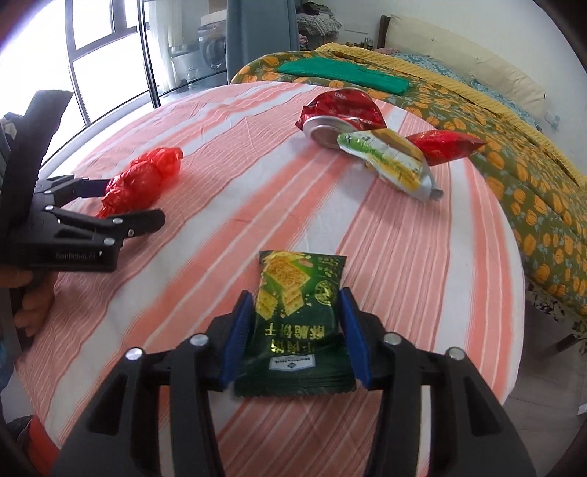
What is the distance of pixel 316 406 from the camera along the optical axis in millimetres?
91

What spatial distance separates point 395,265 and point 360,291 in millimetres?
34

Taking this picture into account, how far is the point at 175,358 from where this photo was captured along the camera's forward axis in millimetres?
62

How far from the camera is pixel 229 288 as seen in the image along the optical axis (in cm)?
13.0

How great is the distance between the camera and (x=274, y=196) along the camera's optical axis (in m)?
0.179

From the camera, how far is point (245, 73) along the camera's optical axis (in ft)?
1.560

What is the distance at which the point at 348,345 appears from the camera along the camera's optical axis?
8.8 centimetres

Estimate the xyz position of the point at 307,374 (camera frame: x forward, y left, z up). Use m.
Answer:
(0.087, -0.006, -0.058)

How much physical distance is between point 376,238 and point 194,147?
22.2 centimetres

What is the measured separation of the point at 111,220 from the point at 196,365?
0.115m

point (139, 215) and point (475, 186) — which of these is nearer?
point (139, 215)

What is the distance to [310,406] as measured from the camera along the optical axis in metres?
0.091

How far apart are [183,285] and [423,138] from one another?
9.07 inches

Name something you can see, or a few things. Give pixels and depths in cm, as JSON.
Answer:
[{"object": "green cracker packet", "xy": [297, 319], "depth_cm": 9.9}, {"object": "crushed red can", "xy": [341, 114], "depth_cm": 18.8}, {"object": "green-yellow wrapper", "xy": [389, 161], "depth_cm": 15.1}, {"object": "red wrapper", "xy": [444, 145], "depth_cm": 14.7}]

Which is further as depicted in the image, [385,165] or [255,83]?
[255,83]

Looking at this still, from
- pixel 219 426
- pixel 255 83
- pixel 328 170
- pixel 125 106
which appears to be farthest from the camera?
pixel 125 106

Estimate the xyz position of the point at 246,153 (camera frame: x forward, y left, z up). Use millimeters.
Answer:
(219, 49, 92)

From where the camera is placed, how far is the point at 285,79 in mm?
456
